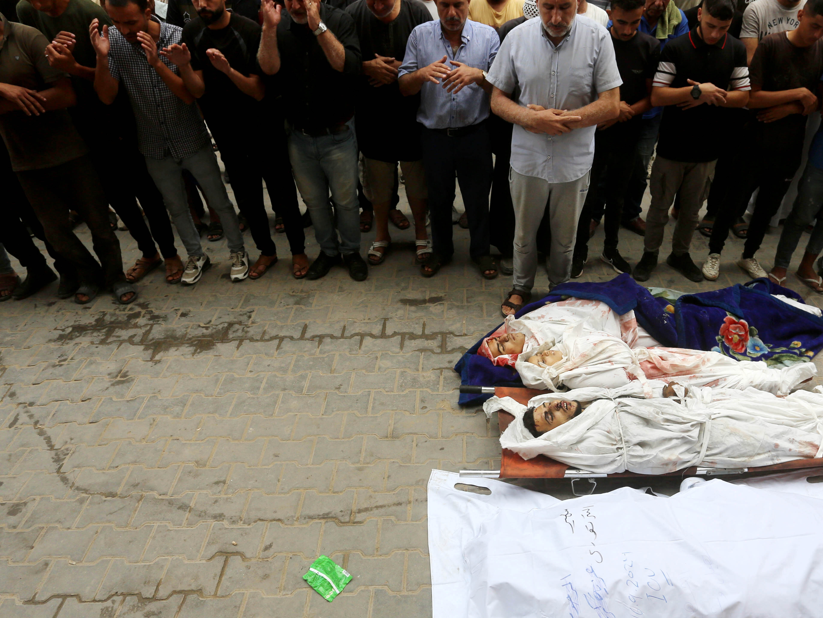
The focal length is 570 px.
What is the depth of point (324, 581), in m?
2.91
